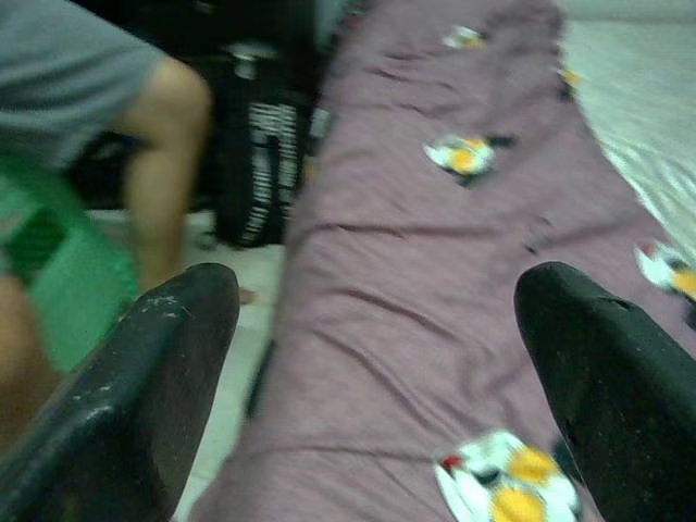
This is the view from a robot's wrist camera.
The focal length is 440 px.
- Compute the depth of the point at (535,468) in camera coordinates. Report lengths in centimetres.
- roughly 33.2 centimetres
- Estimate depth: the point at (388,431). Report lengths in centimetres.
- roughly 36.2 centimetres
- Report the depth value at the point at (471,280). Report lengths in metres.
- roughly 0.475 metres
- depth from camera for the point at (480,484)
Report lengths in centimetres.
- roughly 33.1 centimetres
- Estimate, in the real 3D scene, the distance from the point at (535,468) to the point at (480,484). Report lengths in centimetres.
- roughly 4.4 centimetres
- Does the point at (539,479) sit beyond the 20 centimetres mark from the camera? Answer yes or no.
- yes
